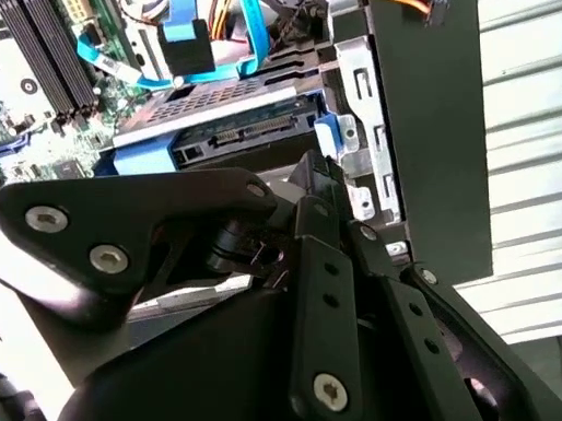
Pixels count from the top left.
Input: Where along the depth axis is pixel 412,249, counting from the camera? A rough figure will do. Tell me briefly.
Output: Close to 8 in.
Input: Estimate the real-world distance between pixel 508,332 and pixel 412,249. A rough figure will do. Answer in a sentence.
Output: It's about 13 in.
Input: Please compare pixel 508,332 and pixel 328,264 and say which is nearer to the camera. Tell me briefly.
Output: Pixel 328,264, I think.
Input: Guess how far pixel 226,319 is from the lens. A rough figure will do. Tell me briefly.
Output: Roughly 3 in.
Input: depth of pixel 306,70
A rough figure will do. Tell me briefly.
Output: Depth: 9 in.
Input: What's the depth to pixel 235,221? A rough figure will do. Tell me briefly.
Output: 4 in, roughly.
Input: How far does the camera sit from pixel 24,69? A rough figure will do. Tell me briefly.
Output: 12 in.
